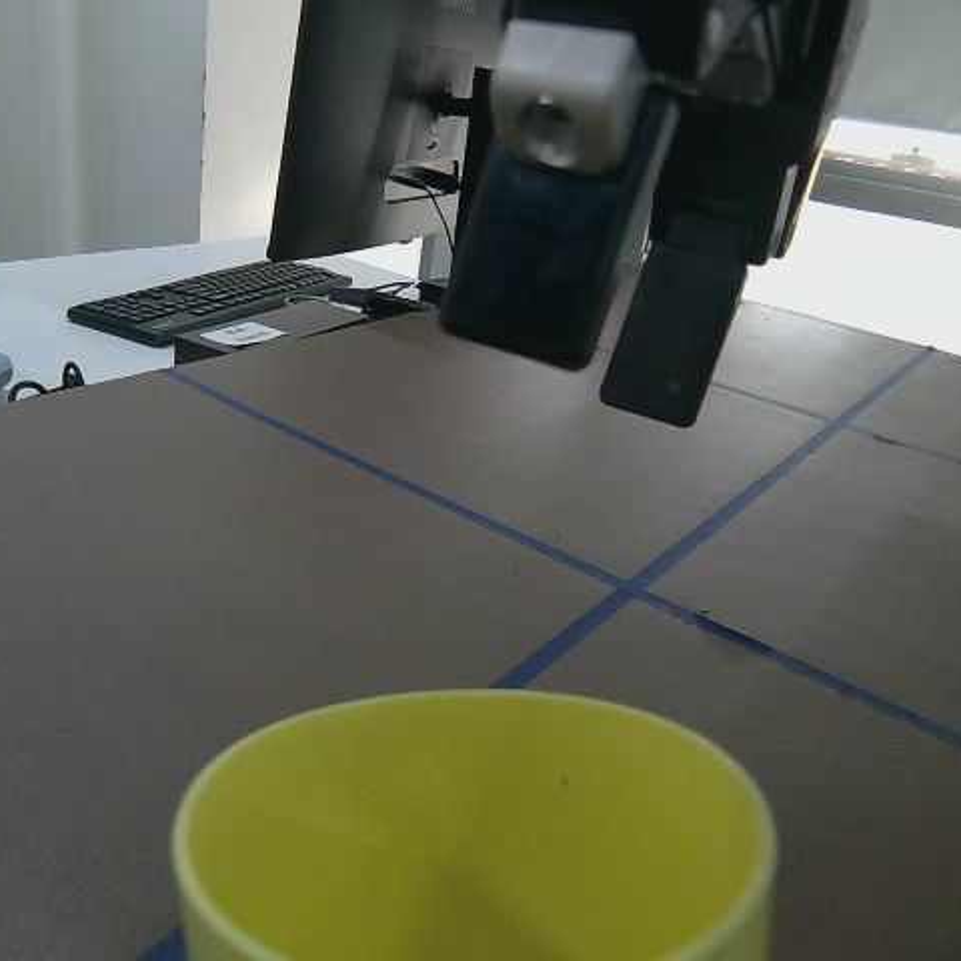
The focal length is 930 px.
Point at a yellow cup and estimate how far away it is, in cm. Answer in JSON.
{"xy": [487, 825], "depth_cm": 15.1}
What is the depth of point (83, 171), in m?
2.257
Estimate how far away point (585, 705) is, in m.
0.148
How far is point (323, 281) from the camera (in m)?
1.341
